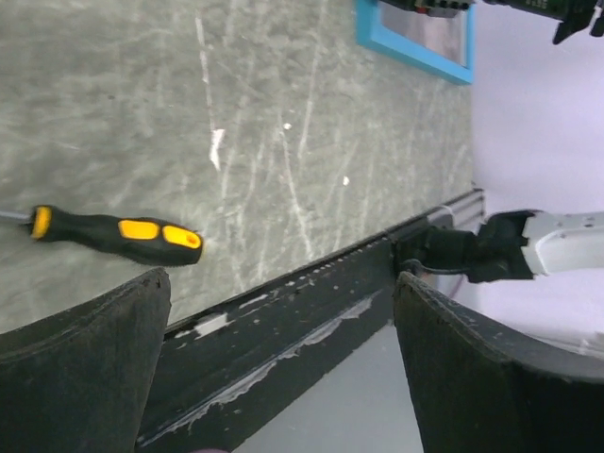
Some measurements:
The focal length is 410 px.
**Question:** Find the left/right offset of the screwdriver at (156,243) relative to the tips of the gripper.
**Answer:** I'd say 81mm to the left.

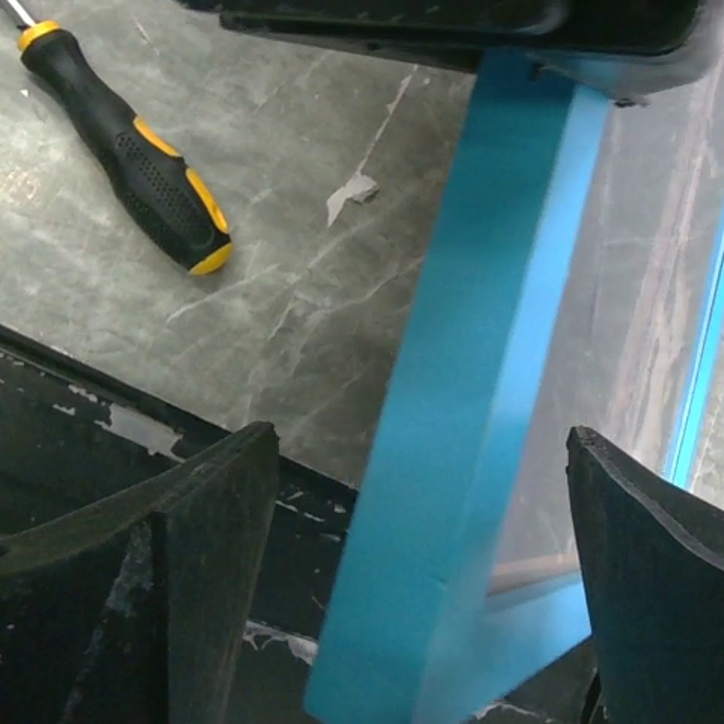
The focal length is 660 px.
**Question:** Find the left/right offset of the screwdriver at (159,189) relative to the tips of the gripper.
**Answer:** I'd say 101mm to the left.

